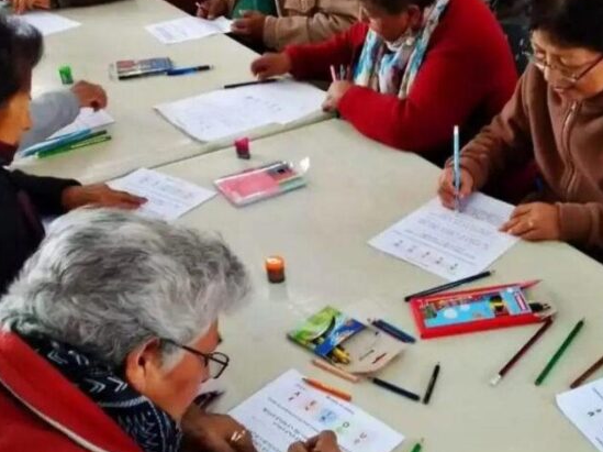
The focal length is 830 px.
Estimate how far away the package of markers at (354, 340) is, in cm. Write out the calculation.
Edge pixels: (287, 335), (405, 346)
Actual span across the line of sight ≈ 19.1 cm
Apparent span = √((405 - 287)² + (346 - 335)²) = 119 px
Depth = focal length · actual span / apparent span = 830 · 19.1 / 119 = 133.2 cm
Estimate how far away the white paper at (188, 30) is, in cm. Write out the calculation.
Edge pixels: (151, 35), (229, 19)
Actual span across the line of sight ≈ 26.0 cm
Apparent span = √((229 - 151)² + (35 - 19)²) = 80 px
Depth = focal length · actual span / apparent span = 830 · 26.0 / 80 = 269.8 cm
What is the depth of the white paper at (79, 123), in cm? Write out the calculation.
Edge pixels: (49, 136), (114, 122)
Actual span across the line of sight ≈ 16.7 cm
Apparent span = √((114 - 49)² + (136 - 122)²) = 66 px
Depth = focal length · actual span / apparent span = 830 · 16.7 / 66 = 210.0 cm
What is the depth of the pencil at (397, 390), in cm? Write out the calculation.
Edge pixels: (370, 378), (420, 400)
Actual span across the line of sight ≈ 8.2 cm
Apparent span = √((420 - 370)² + (400 - 378)²) = 55 px
Depth = focal length · actual span / apparent span = 830 · 8.2 / 55 = 123.7 cm
